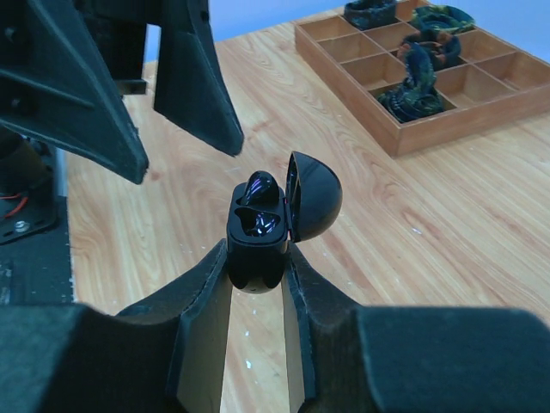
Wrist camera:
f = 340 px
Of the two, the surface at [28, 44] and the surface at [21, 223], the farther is the surface at [21, 223].
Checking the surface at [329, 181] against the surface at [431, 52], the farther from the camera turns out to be the surface at [431, 52].
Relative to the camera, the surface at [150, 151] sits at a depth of 0.483 metres.
